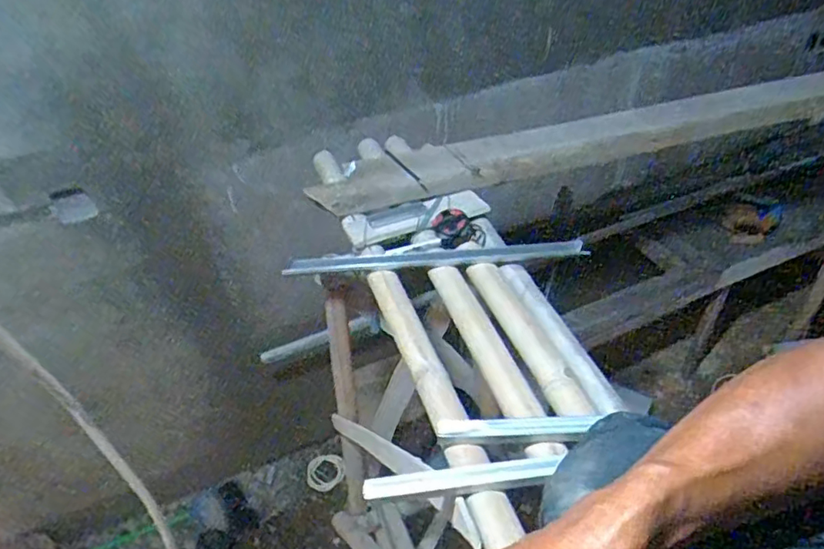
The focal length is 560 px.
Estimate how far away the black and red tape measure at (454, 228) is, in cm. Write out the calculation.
Edge pixels: (430, 228), (481, 228)
Actual size: about 10.2 cm
Size in pixels = 481 - 430 = 51 px
Distance = focal length * actual size / size in pixels = 560 * 10.2 / 51 = 112.0 cm
